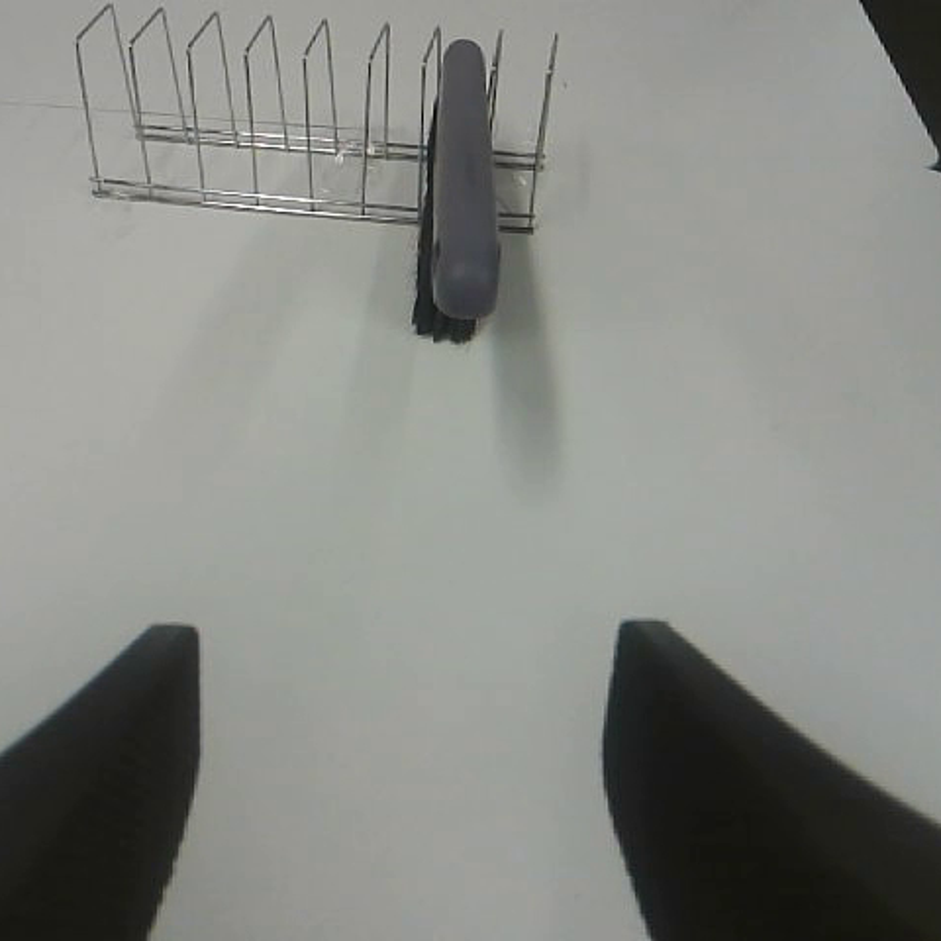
Gripper-to-grey brush handle alignment offset, please. Report lengths in centimetres. Round it.
Jog 3 cm right and 2 cm up.
Along the line the hand is pointing, how far ahead of the fingertips does the grey brush handle lie, in centimetres? Round it.
About 32 cm along the axis.
